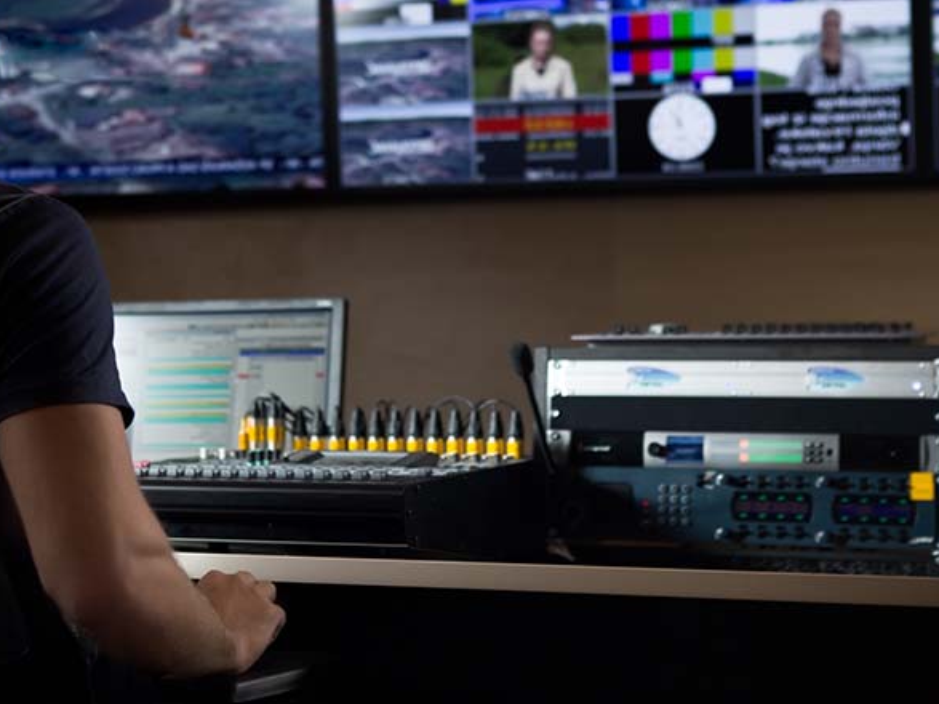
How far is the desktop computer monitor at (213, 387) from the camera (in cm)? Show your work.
Edges: (120, 380), (343, 380)
Actual span ≈ 36.8 cm
Apparent span = 343 - 120 = 223 px
Focal length ≈ 1600 px
Depth = focal length × actual span / apparent span = 1600 × 36.8 / 223 = 264.0 cm
